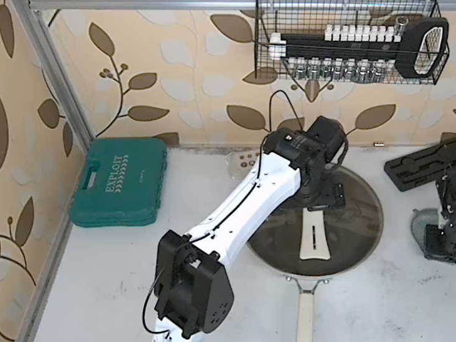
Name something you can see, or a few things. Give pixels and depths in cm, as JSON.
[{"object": "glass pot lid cream handle", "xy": [307, 244], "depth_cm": 87.1}, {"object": "black white socket set holder", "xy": [342, 53], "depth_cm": 87.2}, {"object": "cream frying pan dark interior", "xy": [307, 274], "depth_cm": 87.6}, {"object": "green plastic tool case", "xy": [124, 179], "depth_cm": 109.2}]
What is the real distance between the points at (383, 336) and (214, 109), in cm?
67.3
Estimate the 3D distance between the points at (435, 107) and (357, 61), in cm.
38.6
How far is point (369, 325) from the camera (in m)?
0.914
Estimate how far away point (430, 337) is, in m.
0.911
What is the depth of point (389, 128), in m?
1.219
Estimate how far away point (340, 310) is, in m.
0.945
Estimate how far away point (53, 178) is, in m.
1.065
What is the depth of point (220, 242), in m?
0.575
